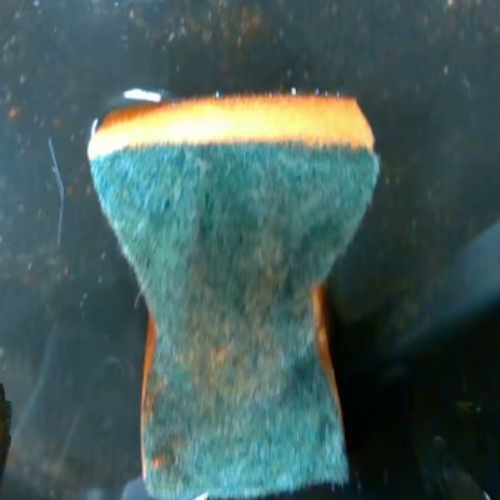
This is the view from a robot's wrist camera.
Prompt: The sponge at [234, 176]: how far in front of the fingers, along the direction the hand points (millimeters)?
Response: 8 mm

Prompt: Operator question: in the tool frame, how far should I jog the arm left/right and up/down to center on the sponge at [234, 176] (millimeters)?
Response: right by 5 mm, then up by 45 mm

